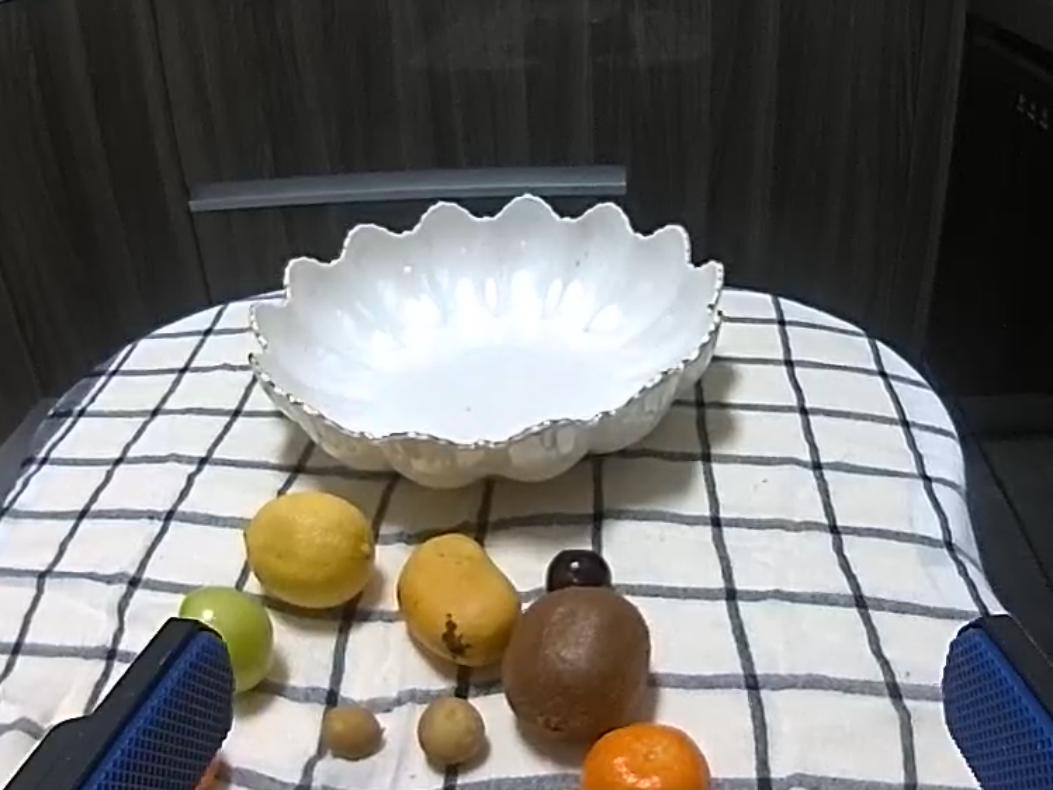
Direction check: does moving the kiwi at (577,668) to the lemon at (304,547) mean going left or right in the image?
left
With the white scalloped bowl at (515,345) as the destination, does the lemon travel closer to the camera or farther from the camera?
farther
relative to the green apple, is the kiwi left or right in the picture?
right
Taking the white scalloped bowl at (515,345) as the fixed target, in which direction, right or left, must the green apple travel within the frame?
right
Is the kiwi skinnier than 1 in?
no
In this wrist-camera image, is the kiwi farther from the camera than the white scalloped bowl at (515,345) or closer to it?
closer
